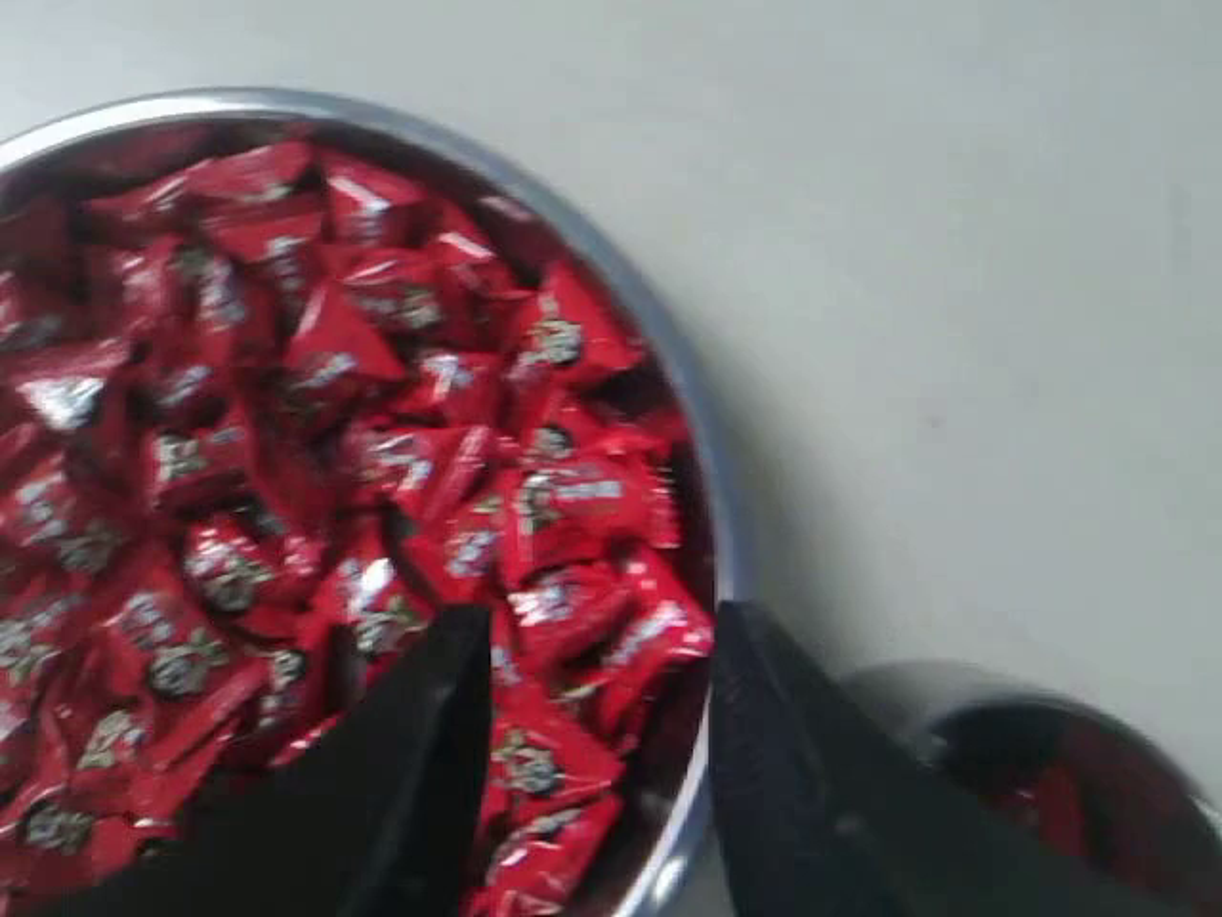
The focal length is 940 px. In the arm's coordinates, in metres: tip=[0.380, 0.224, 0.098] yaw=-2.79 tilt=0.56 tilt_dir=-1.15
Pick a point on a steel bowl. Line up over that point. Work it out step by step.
Steel bowl: pixel (100, 151)
Where the gripper would land: (615, 644)
Gap right in the picture ≈ -0.127 m
Gap up in the picture ≈ 0.117 m
Picture right, in the arm's axes = (cos(yaw), sin(yaw)) = (cos(-2.79), sin(-2.79)) = (-0.939, -0.344)
Picture up, in the arm's axes = (-sin(yaw), cos(yaw)) = (0.344, -0.939)
Move = gap right × picture right + gap up × picture up = -0.127 × (-0.939, -0.344) + 0.117 × (0.344, -0.939) = (0.160, -0.066) m
Goal = tip + move = (0.380, 0.224) + (0.160, -0.066) = (0.540, 0.158) m
Length of the move = √(0.160² + (-0.066)²) = 0.173 m
Already lined up (within 0.02 m)? 0.173 ≥ 0.02, so no
